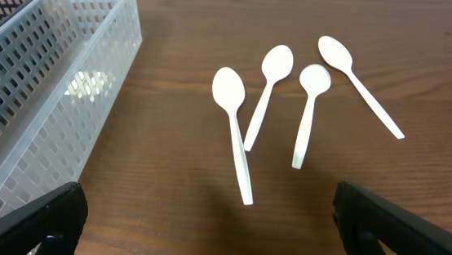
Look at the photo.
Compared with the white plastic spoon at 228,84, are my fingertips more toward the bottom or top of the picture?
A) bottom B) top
A)
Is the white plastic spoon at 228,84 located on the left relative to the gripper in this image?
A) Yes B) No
B)
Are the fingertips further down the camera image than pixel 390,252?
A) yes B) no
B)
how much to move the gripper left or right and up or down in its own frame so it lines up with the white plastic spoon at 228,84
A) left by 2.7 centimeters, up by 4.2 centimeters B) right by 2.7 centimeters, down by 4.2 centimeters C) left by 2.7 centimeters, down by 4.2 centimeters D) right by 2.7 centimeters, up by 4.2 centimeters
B)
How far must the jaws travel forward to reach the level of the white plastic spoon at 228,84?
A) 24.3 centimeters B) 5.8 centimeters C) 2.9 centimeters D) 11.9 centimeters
A)
